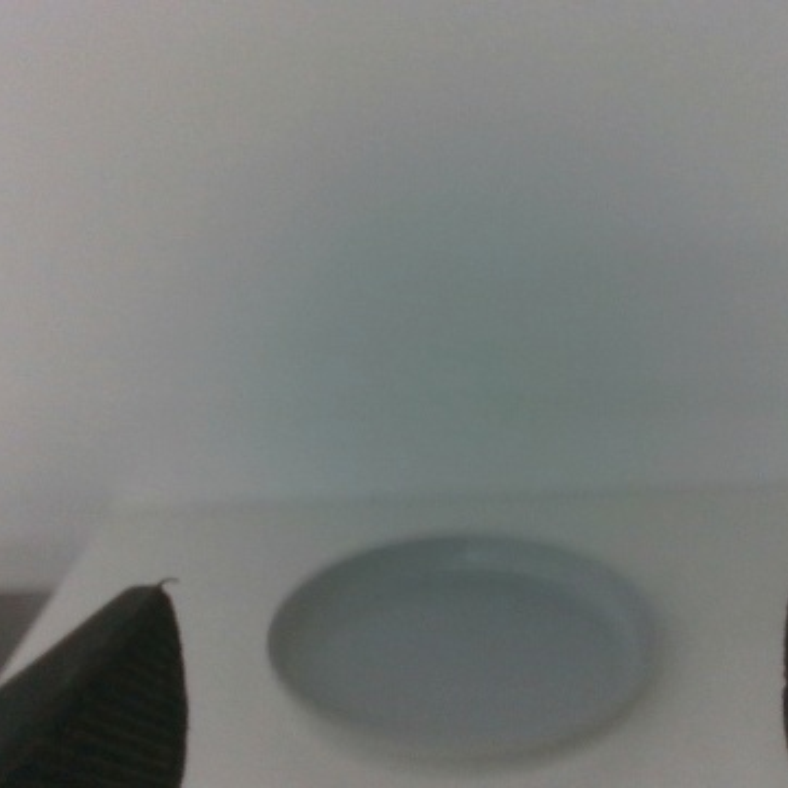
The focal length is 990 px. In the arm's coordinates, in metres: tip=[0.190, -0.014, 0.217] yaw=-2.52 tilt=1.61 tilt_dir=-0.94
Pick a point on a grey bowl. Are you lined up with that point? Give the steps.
Grey bowl: at (465, 651)
Spot straight below the gripper: below the image
Gap right in the image ~ -0.001 m
Gap up in the image ~ 0.307 m
Image right, in the arm's axes = (cos(yaw), sin(yaw)) = (cos(-2.52), sin(-2.52)) = (-0.813, -0.582)
Image up, in the arm's axes = (-sin(yaw), cos(yaw)) = (0.582, -0.813)
Move = gap right * image right + gap up * image up = -0.001 * (-0.813, -0.582) + 0.307 * (0.582, -0.813) = (0.179, -0.249) m
Target = tip + move = (0.190, -0.014) + (0.179, -0.249) = (0.369, -0.263) m
Distance to move = sqrt(0.179**2 + (-0.249)**2) = 0.307 m
Lined up (within 0.02 m)? 0.307 >= 0.02, so no
